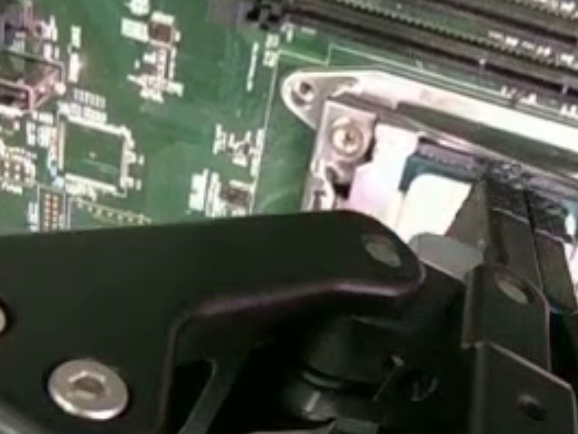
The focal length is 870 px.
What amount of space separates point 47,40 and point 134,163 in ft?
0.106

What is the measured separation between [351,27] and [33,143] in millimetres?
84

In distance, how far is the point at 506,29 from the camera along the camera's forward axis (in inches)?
6.91

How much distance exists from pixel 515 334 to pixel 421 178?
0.089 meters

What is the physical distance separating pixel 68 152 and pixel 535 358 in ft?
0.478

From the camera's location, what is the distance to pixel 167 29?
197mm

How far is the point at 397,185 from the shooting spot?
0.193 metres

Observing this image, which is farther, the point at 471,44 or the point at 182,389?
the point at 471,44

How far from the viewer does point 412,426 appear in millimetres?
97

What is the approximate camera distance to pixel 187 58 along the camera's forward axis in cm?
20.0

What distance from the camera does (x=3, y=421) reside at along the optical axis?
7.0 cm

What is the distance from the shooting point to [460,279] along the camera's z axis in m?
0.122

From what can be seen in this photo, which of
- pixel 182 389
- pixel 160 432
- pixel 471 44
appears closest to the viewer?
pixel 160 432

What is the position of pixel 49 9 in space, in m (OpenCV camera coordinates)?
(-0.050, -0.044, 0.202)

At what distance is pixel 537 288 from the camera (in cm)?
11.9

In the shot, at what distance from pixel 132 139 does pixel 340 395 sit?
12.0 cm

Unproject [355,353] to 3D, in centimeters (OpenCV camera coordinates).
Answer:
(0.8, 1.7, 10.6)

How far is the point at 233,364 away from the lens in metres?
0.098

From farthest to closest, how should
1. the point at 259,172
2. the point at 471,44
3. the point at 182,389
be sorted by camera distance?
the point at 259,172 → the point at 471,44 → the point at 182,389

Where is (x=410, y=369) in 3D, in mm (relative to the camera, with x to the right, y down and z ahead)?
(15, 19, 107)

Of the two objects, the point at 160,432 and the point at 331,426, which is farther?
the point at 331,426
